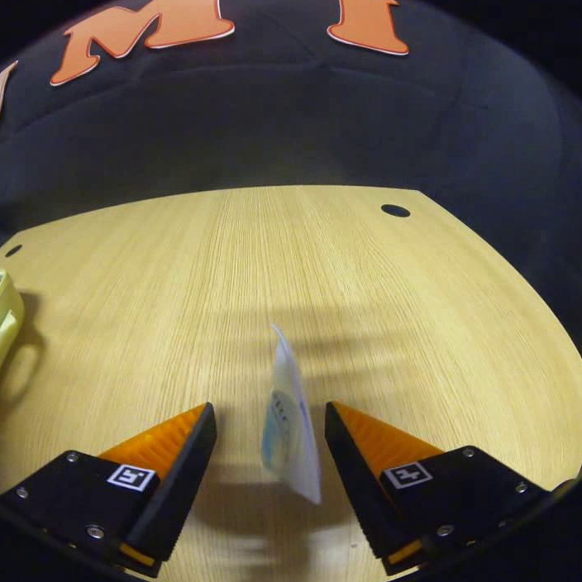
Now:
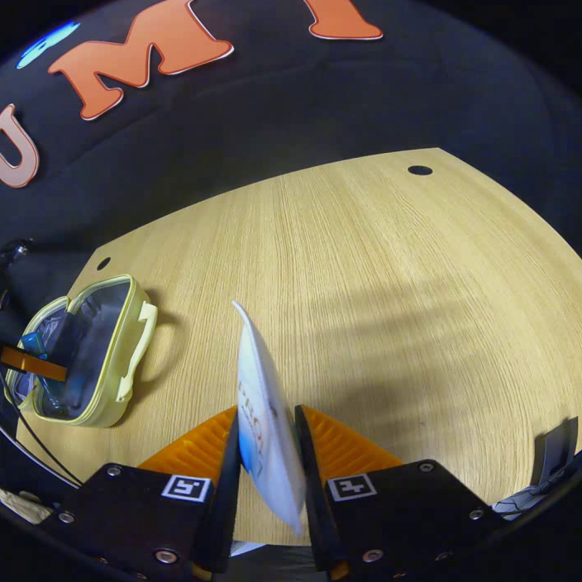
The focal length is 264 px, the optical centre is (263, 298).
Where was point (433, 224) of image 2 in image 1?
[405, 275]
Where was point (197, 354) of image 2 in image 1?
[52, 398]
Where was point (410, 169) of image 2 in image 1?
[384, 207]
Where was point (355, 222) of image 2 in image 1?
[303, 257]
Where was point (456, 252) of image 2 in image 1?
[432, 317]
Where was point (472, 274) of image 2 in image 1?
[450, 349]
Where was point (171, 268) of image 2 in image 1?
[66, 273]
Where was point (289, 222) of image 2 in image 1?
[218, 243]
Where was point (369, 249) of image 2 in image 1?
[314, 296]
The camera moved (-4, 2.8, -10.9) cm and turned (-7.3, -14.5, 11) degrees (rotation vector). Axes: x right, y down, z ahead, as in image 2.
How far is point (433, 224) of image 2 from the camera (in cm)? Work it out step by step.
Same point in image 1: (405, 275)
Lens distortion: too large to triangulate
Depth by eye ≈ 34.1 cm
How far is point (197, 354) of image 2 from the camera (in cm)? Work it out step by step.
Same point in image 1: (52, 398)
Lens distortion: too large to triangulate
Depth by eye ≈ 33.9 cm
